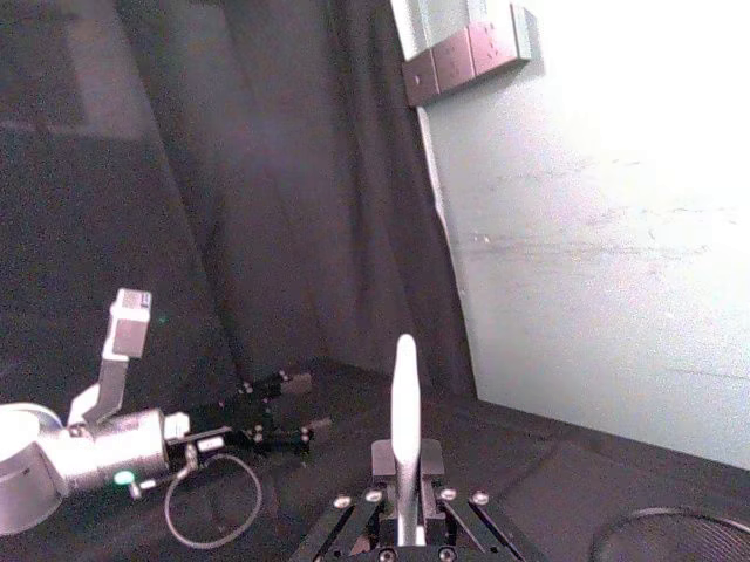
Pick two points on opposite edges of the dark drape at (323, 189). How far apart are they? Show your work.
Physical size ≈ 47.7 cm
Endpoints: (190, 221), (424, 166)
Size in pixels = √((424 − 190)² + (221 − 166)²) = 240 px
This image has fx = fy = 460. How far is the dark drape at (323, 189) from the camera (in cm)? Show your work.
Depth = focal length × physical size ÷ size in pixels = 460 × 47.7 ÷ 240 = 91.4 cm
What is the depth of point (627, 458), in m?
0.449
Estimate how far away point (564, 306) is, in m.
0.840
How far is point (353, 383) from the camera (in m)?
0.812
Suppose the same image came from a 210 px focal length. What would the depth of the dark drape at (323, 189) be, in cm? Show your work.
Depth = focal length × physical size ÷ size in pixels = 210 × 47.7 ÷ 240 = 41.7 cm
